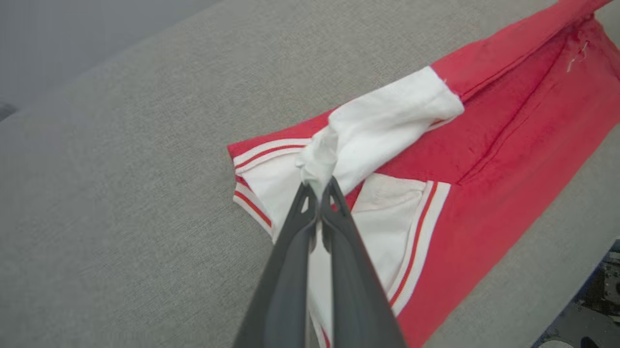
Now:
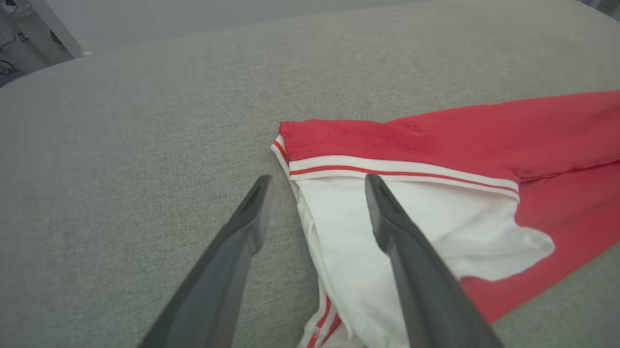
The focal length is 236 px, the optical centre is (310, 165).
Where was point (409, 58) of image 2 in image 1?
[347, 41]
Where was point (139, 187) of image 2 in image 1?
[120, 276]
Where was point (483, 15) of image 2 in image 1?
out of view
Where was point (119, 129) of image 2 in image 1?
[72, 218]
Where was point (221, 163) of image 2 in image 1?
[190, 226]
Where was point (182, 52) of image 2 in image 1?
[100, 99]
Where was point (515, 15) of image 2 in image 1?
out of view
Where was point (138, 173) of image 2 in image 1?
[112, 262]
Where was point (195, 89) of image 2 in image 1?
[132, 145]
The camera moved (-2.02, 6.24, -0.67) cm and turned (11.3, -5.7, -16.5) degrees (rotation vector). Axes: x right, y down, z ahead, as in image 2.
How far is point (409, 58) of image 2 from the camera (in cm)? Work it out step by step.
Match in image 1: (347, 41)
Lens distortion: small
With the camera's turn undone = (347, 41) rotated by (-11.3, 5.7, 16.5) degrees = (394, 110)
Parallax in y = 110 − 58 = 52 px
Pixels from centre = 110 − 165 = -55 px
Depth = (focal length × move down − pixels from centre × move ahead) ÷ parallax = (236 × 6.24 − (-55) × (-0.67)) ÷ 52 = (1472.64 − 36.85) ÷ 52 = 1435.79 ÷ 52 = 27.6 cm
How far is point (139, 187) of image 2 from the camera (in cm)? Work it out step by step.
Match in image 1: (120, 276)
Lens distortion: too large to triangulate
Estimated depth ≈ 18.6 cm
